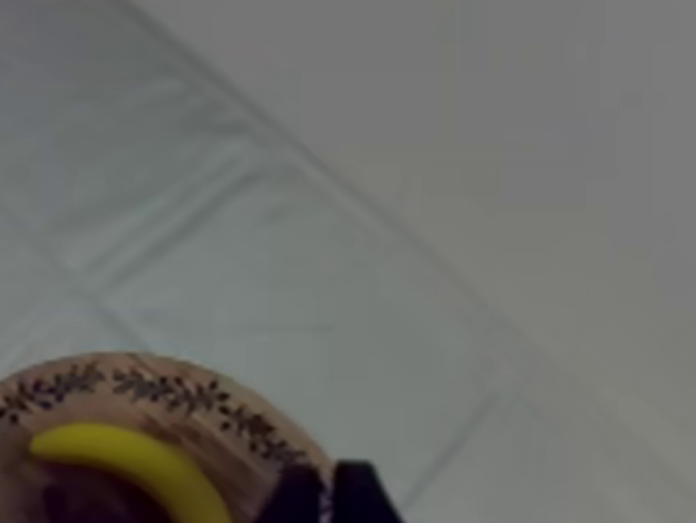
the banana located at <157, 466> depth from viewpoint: 45.2cm.
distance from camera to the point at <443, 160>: 57.0cm.
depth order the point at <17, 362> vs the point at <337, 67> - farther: The point at <337, 67>.
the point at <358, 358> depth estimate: 54.9cm.
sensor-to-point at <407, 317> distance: 57.5cm.
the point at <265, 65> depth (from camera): 62.9cm.
